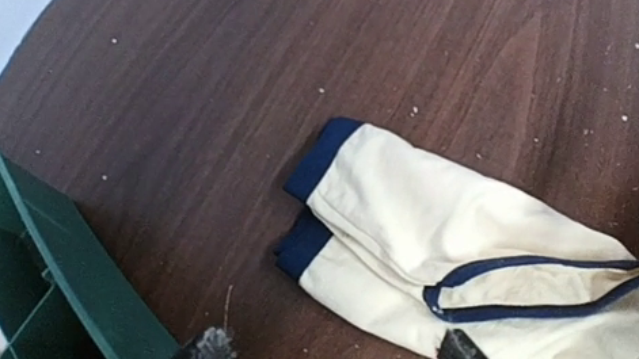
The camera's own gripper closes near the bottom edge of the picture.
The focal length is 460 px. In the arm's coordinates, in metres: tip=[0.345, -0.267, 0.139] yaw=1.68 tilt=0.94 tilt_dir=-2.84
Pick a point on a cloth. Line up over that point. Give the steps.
Cloth: at (415, 245)
Going straight down, the gripper lands at: (393, 348)
Offset right in the image ≈ 0.013 m
Offset up in the image ≈ 0.048 m
Image right, in the arm's axes = (cos(yaw), sin(yaw)) = (cos(1.68), sin(1.68)) = (-0.109, 0.994)
Image up, in the arm's axes = (-sin(yaw), cos(yaw)) = (-0.994, -0.109)
Move = offset right · image right + offset up · image up = 0.013 · (-0.109, 0.994) + 0.048 · (-0.994, -0.109) = (-0.049, 0.008) m
New position = tip + move = (0.345, -0.267) + (-0.049, 0.008) = (0.296, -0.259) m
Distance to move = √((-0.049)² + 0.008²) = 0.050 m
Lined up before the move (within 0.02 m)? 0.050 ≥ 0.02, so no
